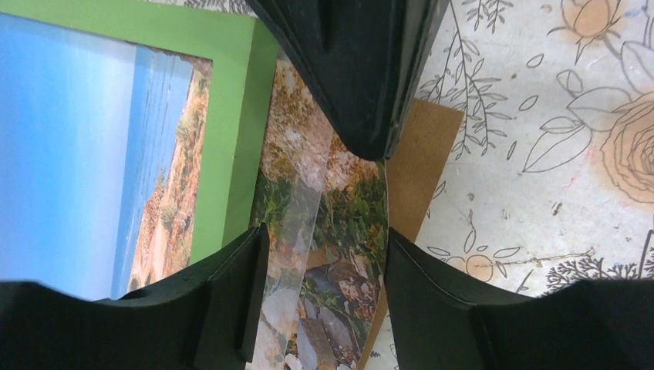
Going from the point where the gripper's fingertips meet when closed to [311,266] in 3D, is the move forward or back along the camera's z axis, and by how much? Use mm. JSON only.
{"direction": "forward", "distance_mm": 27}

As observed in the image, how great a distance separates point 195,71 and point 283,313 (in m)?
0.15

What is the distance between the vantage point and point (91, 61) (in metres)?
0.23

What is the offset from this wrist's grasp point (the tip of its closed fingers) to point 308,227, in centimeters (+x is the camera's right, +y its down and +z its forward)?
(-0.8, 0.1, 2.4)

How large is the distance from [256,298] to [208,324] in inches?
1.87

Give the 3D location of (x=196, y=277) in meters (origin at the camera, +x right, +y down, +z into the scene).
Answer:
(-0.034, 0.023, 0.086)

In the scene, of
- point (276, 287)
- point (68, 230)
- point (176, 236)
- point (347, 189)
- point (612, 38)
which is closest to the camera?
point (612, 38)

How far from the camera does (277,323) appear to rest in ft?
0.63

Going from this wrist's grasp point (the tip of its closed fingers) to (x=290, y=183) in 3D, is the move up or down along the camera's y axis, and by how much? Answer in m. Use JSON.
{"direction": "up", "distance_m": 0.021}

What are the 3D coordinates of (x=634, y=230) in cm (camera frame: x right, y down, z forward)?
(11.1, 1.5, 11.9)

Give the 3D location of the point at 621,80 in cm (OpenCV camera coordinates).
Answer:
(10.3, -3.8, 11.5)

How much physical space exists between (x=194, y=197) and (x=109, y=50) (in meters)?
0.12

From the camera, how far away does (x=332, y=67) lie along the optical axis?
0.291 feet

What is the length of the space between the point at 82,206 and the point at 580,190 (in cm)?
32.7

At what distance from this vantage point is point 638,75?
4.44 inches

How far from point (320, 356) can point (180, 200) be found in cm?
12.9

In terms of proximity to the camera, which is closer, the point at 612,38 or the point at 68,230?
the point at 612,38

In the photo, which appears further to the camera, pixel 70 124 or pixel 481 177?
pixel 70 124

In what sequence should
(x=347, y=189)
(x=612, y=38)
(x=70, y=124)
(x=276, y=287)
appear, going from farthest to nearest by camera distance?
1. (x=70, y=124)
2. (x=276, y=287)
3. (x=347, y=189)
4. (x=612, y=38)

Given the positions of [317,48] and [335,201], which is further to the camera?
[335,201]

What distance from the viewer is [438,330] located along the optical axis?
0.231 ft

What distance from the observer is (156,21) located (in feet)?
0.55

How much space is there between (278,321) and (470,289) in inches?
5.61

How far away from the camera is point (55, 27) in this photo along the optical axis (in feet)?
0.81

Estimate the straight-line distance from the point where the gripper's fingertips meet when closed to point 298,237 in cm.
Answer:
3.1

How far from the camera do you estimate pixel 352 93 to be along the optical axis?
0.09 metres

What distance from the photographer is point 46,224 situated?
29.3 centimetres
